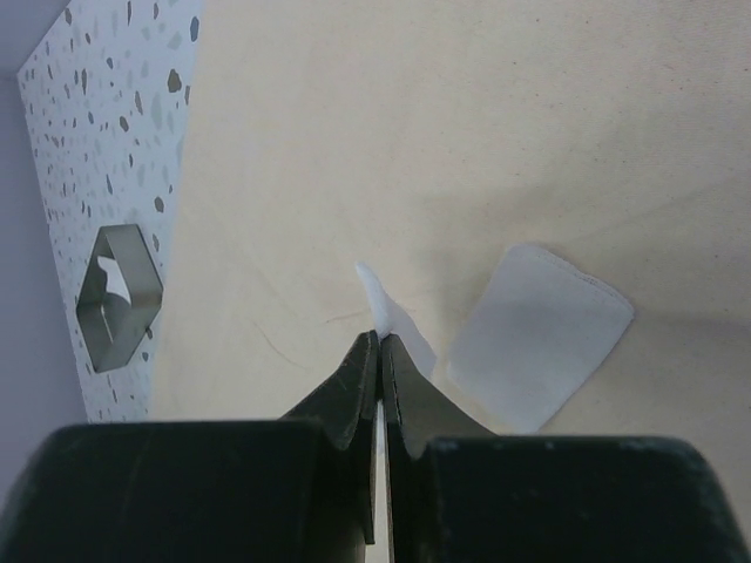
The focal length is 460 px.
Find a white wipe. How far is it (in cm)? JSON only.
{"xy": [546, 323], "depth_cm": 17.0}
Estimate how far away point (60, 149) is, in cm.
57.2
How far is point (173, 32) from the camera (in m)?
0.327
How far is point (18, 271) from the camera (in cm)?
70.1
